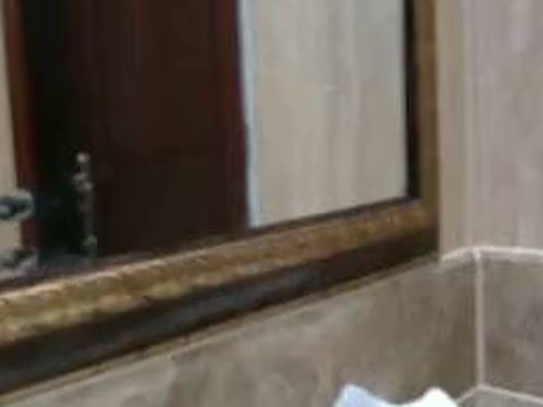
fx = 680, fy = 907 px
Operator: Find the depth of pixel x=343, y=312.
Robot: ~59.1cm
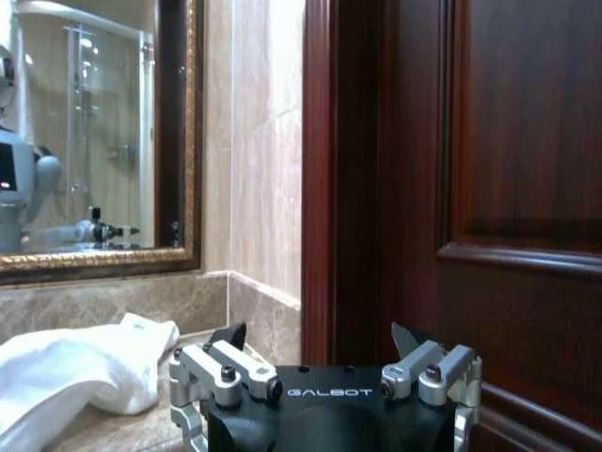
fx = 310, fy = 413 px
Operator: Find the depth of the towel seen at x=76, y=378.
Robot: ~42.7cm
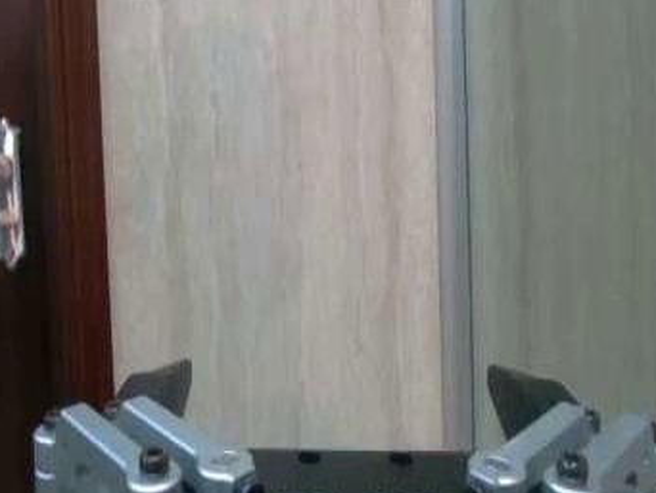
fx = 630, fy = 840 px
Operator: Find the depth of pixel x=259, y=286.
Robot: ~86.5cm
